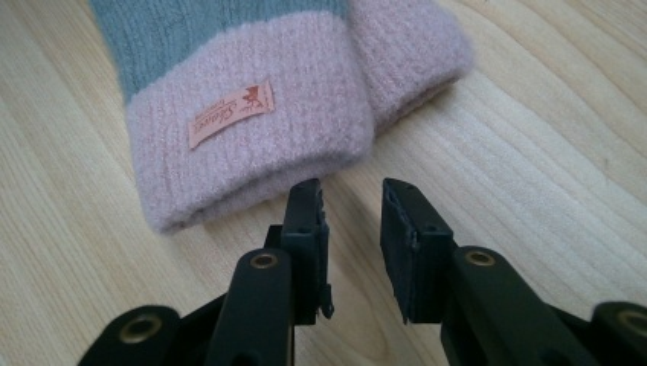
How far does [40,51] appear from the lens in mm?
153

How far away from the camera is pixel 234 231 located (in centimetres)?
12.6

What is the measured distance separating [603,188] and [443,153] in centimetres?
5.5

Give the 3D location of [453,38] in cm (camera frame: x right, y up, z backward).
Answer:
(4.5, 4.9, -11.3)

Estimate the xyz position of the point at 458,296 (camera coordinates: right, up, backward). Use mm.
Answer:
(26, -22, -65)

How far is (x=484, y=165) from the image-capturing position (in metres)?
0.120

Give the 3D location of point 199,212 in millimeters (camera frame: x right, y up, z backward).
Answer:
(-42, -10, -113)

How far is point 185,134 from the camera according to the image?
10.9 centimetres

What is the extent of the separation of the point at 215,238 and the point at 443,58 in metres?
0.104

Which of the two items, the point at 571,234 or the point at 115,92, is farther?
the point at 115,92

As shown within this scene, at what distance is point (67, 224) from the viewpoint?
13.5 centimetres

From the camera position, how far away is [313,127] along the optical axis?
0.334 ft

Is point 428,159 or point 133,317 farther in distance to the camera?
point 428,159

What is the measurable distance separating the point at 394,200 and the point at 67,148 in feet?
0.462

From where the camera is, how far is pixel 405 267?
0.077 m

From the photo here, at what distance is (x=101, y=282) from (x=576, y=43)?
0.671 ft

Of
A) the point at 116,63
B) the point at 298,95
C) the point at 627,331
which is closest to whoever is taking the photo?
the point at 627,331

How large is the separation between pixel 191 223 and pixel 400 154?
8.0 centimetres

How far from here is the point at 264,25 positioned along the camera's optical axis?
11.3 centimetres

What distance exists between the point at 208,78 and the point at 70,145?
0.078 meters

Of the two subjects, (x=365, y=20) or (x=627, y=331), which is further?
(x=365, y=20)

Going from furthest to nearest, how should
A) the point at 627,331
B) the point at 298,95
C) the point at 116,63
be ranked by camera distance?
the point at 116,63
the point at 298,95
the point at 627,331

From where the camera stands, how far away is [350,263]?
11.9 cm
